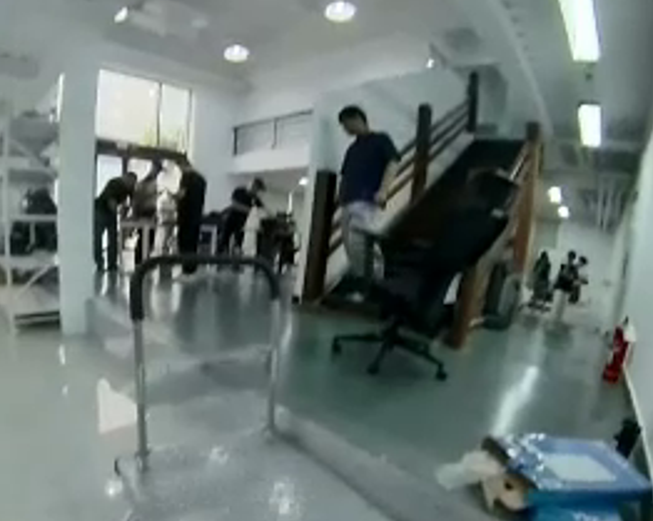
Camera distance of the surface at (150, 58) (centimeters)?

591.1

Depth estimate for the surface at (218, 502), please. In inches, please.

33.5

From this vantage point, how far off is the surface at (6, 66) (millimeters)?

2861

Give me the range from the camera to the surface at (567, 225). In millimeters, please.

5091

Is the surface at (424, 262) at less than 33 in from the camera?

Nope.

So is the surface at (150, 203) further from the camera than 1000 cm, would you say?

Nope.

